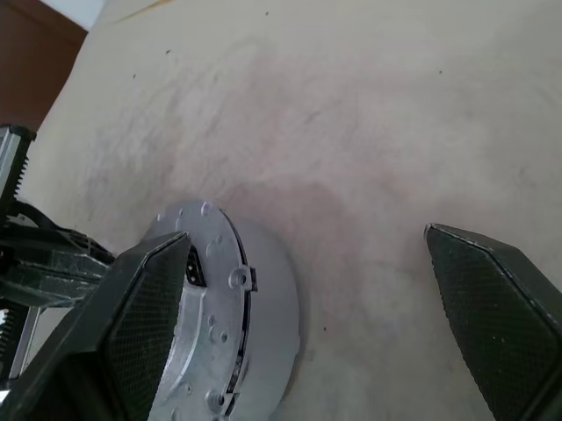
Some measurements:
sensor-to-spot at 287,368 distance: 11.2cm
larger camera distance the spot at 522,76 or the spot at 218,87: the spot at 218,87
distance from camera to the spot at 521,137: 9.7cm
